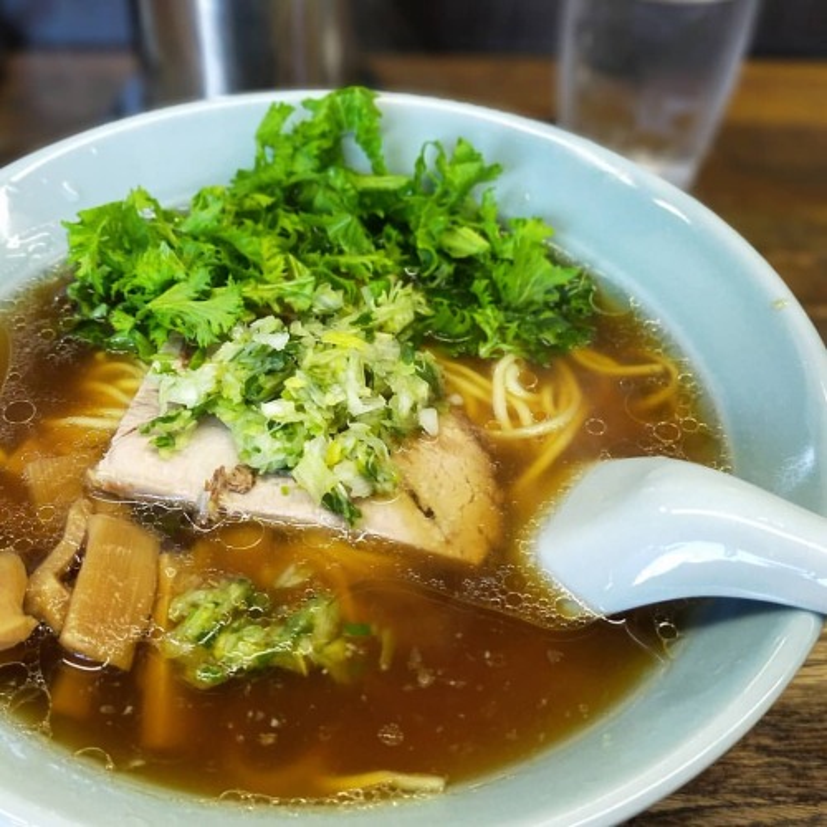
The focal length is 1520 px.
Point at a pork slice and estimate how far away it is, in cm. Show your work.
Pixel: (406, 518)
Edges: (101, 462), (498, 505)
Apparent span = sqrt((498 - 101)^2 + (505 - 462)^2) = 399 px
Physical span: about 8.3 cm
Distance = focal length * physical span / apparent span = 1520 * 8.3 / 399 = 31.6 cm
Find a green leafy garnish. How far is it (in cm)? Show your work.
Pixel: (325, 291)
Edges: (76, 311), (583, 277)
Apparent span = sqrt((583 - 76)^2 + (311 - 277)^2) = 508 px
Physical span: about 11.6 cm
Distance = focal length * physical span / apparent span = 1520 * 11.6 / 508 = 34.7 cm
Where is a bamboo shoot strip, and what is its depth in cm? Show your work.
Pixel: (113, 592)
Edges: (100, 662), (126, 521)
Apparent span = sqrt((126 - 100)^2 + (662 - 521)^2) = 143 px
Physical span: about 2.8 cm
Distance = focal length * physical span / apparent span = 1520 * 2.8 / 143 = 29.8 cm
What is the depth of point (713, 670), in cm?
27.6
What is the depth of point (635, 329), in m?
0.36
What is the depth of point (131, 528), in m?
0.31
